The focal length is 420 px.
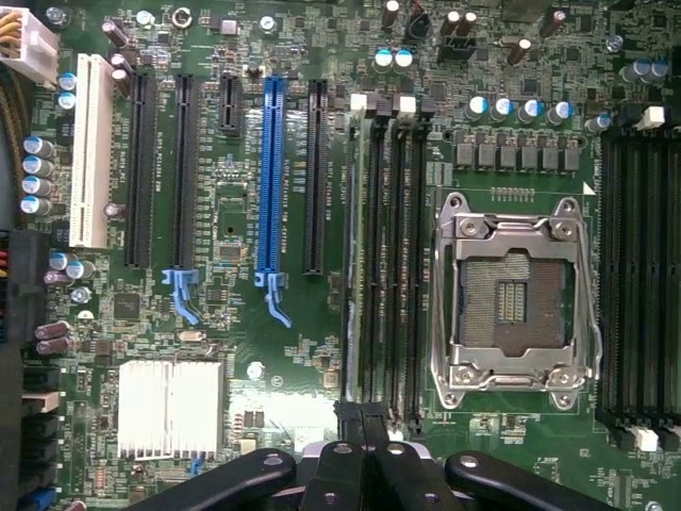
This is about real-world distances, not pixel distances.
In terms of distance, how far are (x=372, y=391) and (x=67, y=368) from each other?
14.3 centimetres

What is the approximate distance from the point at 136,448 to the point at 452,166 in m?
0.20

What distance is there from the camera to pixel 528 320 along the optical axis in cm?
19.9

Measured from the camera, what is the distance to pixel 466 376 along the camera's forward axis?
197 millimetres

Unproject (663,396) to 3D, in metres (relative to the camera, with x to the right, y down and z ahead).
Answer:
(0.157, 0.066, 0.200)

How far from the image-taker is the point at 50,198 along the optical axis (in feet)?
0.64

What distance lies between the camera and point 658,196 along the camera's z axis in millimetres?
202

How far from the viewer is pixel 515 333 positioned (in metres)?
0.20

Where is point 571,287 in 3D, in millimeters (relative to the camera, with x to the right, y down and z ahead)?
(112, 13, 201)

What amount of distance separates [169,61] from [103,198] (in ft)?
0.24

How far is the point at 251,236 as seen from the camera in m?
0.20

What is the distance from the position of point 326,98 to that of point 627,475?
0.23 m

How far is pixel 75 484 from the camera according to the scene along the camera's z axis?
0.635 ft

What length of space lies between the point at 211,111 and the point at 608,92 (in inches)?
7.68

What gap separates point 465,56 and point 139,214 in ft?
0.56

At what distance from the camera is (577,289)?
19.9 cm

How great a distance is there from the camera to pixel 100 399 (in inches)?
7.66

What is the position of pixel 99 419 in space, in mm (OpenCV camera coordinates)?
(-113, 75, 194)
